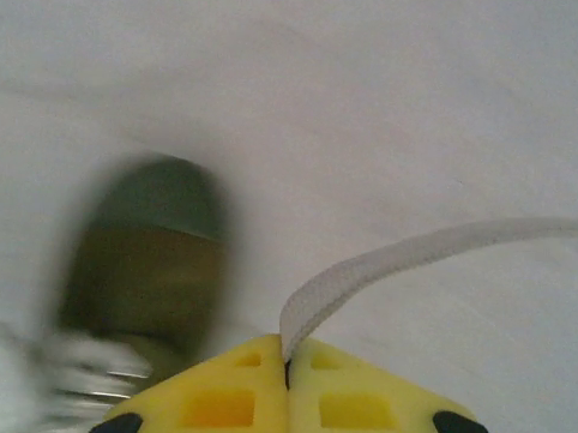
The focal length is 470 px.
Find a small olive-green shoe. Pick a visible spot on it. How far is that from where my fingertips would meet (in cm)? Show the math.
Where the fingertips would meet: pixel (286, 362), depth ≈ 9.3 cm
Small olive-green shoe: pixel (142, 290), depth ≈ 23.8 cm
Ahead = object depth − fingertip depth = 23.8 − 9.3 = 14.5 cm
Right of the fingertips ≈ -7.1 cm
Down from the fingertips ≈ 1.8 cm
Total distance = √(ahead² + right² + down²) = √(14.5² + (-7.1)² + 1.8²) = 16.2 cm
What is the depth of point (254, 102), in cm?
27.7
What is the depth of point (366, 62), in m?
0.267
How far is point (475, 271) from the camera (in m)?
0.255
